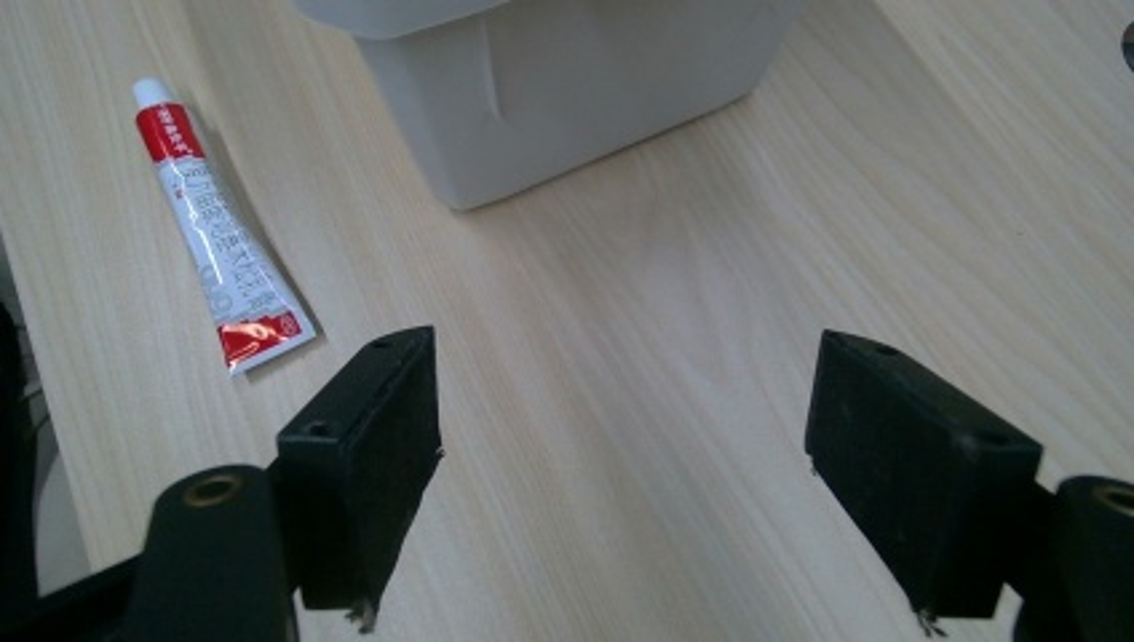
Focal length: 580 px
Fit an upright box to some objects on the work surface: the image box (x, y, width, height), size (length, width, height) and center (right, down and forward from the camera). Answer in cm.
red white tube: [134, 78, 182, 296], [12.9, 3.2, 2.1], [-14.2, -4.2, 23.4] cm

